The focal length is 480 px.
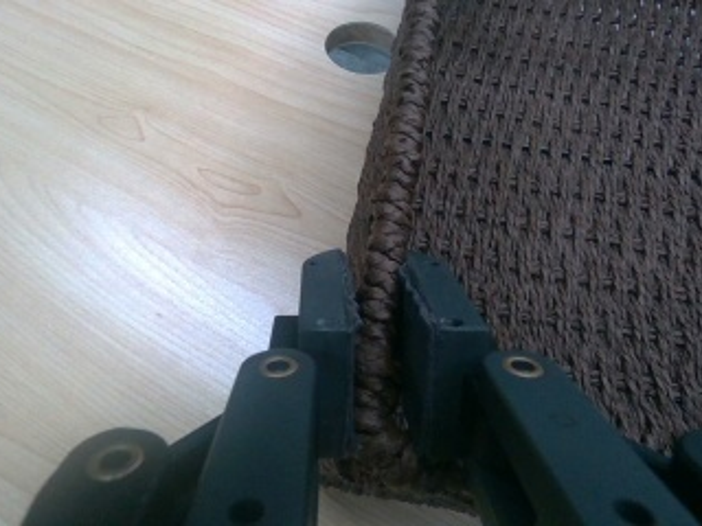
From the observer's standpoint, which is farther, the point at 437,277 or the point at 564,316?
the point at 564,316

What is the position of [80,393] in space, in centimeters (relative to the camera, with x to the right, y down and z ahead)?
(-11.3, 5.4, 19.2)

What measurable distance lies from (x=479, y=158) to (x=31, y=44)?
0.275 m

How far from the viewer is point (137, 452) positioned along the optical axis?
5.9 centimetres

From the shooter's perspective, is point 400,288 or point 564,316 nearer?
point 400,288

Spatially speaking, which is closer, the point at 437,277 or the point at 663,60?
the point at 437,277

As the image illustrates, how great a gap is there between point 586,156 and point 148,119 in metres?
0.231

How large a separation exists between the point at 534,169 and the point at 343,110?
11.5 cm

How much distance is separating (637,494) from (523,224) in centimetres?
17.4

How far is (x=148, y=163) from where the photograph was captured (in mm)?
249

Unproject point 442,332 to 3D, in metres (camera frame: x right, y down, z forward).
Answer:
(0.015, 0.012, 0.081)

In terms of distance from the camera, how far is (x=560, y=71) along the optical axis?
0.256 m

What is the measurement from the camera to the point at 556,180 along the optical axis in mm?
225

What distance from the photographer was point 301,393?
2.67 inches

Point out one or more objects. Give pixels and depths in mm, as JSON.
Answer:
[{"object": "brown woven basket", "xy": [621, 198], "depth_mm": 223}]

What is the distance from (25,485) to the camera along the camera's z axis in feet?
0.575

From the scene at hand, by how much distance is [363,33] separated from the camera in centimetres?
31.4

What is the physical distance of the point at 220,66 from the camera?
0.287m
